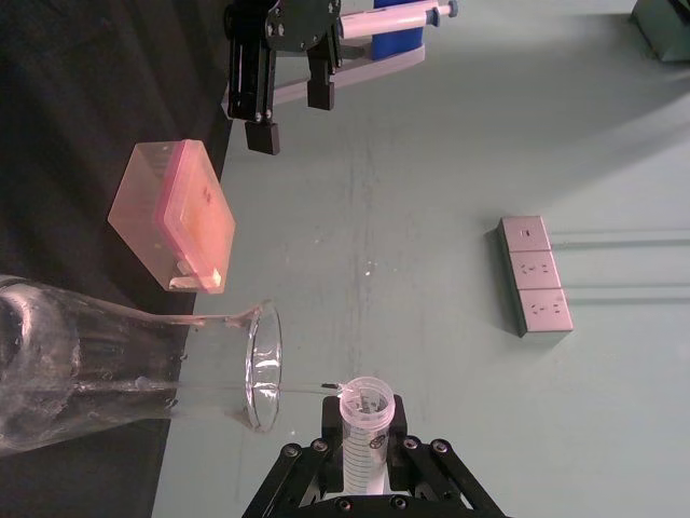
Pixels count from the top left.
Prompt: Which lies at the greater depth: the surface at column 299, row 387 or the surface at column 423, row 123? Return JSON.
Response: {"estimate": "surface at column 423, row 123"}

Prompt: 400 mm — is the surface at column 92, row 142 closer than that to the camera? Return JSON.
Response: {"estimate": true}

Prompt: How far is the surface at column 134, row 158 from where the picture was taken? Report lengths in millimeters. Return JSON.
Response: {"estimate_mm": 336}

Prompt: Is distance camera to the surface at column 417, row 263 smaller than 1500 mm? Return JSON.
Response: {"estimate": true}

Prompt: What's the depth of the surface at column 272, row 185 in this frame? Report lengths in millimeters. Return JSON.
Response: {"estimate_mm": 1010}

